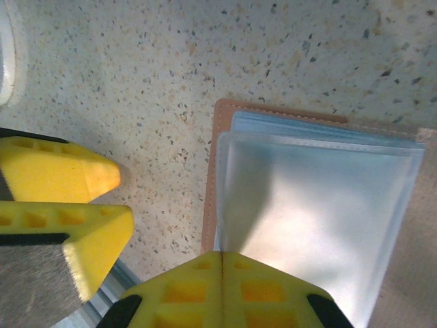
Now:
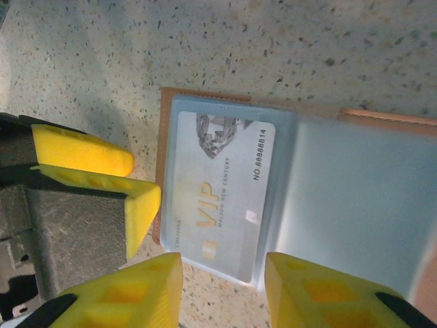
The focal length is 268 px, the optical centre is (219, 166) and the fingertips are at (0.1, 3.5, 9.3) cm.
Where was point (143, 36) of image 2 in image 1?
[186, 11]
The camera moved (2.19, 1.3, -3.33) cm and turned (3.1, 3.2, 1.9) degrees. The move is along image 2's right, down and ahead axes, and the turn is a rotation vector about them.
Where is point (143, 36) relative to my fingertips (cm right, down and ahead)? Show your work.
Match in image 1: (186, 11)
Lens distortion: small
Without the rotation = (186, 11) rotated by (-3.1, -3.2, -1.9) degrees = (167, 30)
Disparity in x = 167 - 143 = 24 px
Pixels from centre = 167 - 219 = -52 px
Depth = (focal length * move right - pixels from centre * move ahead) / disparity = (268 * 2.19 - (-52) * (-3.33)) / 24 = (586.92 - 173.16) / 24 = 413.76 / 24 = 17.2 cm
Right of the camera = (x - centre x) * depth / focal length = (143 - 219) * 17.2 / 268 = -4.9 cm
Down from the camera = (y - centre y) * depth / focal length = (36 - 166) * 17.2 / 268 = -8.3 cm
From the fingertips = (right, down, depth) - fingertips = (-4.9, -8.3, 17.2) - (0.1, 3.5, 9.3) = (-5.0, -11.8, 7.9) cm
Would the fingertips close on that exact spot? no
